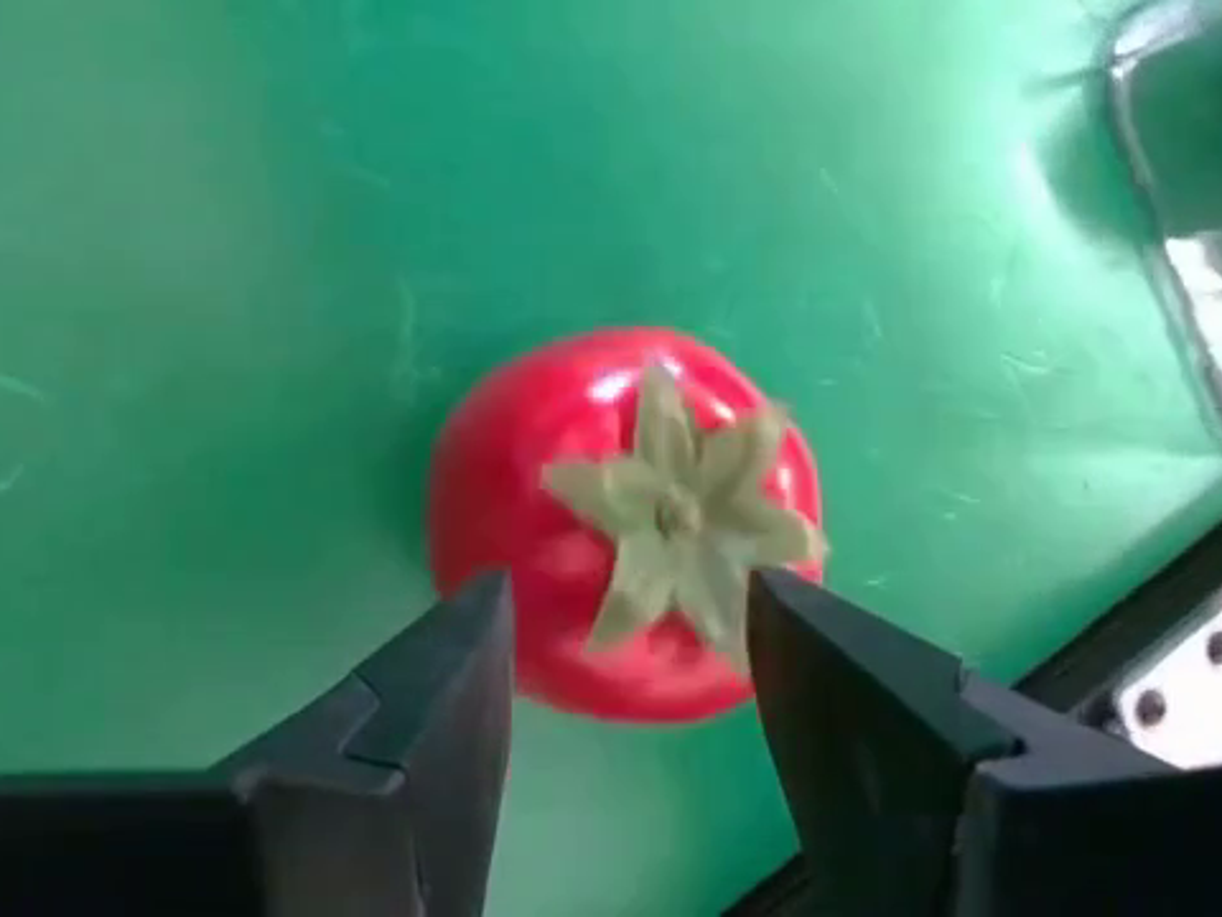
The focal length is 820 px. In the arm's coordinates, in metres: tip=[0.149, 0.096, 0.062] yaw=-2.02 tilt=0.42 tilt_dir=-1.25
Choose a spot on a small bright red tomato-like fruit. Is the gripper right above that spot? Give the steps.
Small bright red tomato-like fruit: pixel (622, 485)
Where the gripper would land: (602, 568)
Gap right in the picture ~ 0.004 m
Gap up in the picture ~ 0.013 m
Picture right, in the arm's axes = (cos(yaw), sin(yaw)) = (cos(-2.02), sin(-2.02)) = (-0.434, -0.901)
Picture up, in the arm's axes = (-sin(yaw), cos(yaw)) = (0.901, -0.434)
Move = gap right * picture right + gap up * picture up = 0.004 * (-0.434, -0.901) + 0.013 * (0.901, -0.434) = (0.010, -0.009) m
Goal = tip + move = (0.149, 0.096) + (0.010, -0.009) = (0.159, 0.087) m
Distance to move = sqrt(0.010**2 + (-0.009)**2) = 0.013 m
Lined up (within 0.02 m)? 0.013 < 0.02, so yes
